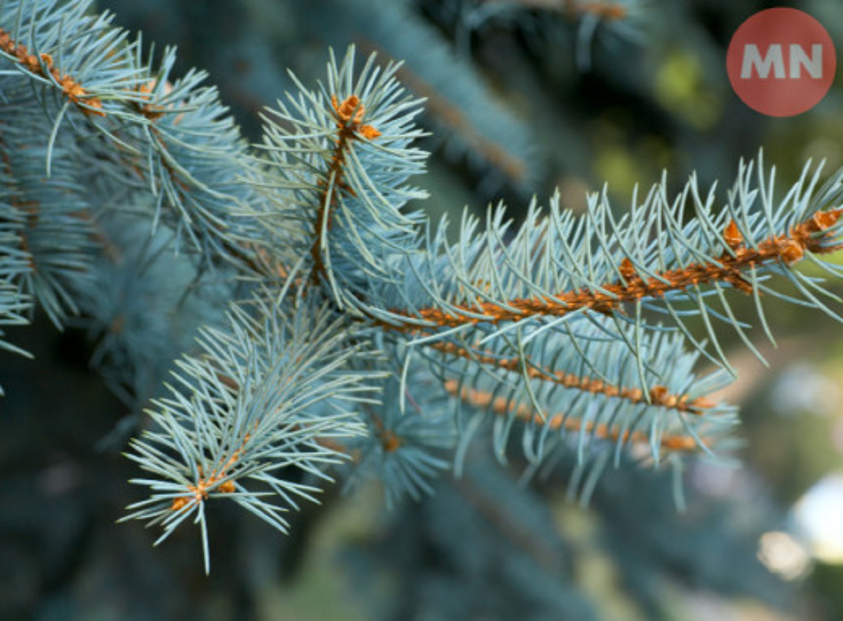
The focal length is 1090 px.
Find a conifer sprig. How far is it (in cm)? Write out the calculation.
Location: (252, 415)
Endpoints: (151, 522), (336, 325)
Apparent size = √((336 - 151)² + (522 - 325)²) = 270 px
Real size ≈ 7.5 cm
Distance = focal length · real size / apparent size = 1090 · 7.5 / 270 = 30.3 cm
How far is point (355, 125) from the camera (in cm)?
27.7
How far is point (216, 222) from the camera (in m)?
0.34
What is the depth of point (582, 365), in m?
0.33
